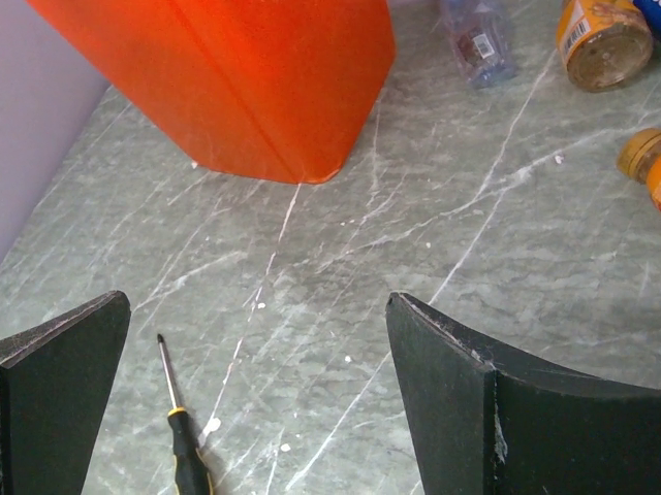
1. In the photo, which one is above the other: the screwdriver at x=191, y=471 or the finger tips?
the finger tips
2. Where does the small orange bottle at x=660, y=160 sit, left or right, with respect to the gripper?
right
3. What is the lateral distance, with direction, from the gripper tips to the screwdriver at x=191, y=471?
0.067 m to the left
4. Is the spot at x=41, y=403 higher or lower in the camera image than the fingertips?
lower
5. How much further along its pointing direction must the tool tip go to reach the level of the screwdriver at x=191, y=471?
approximately 0.018 m
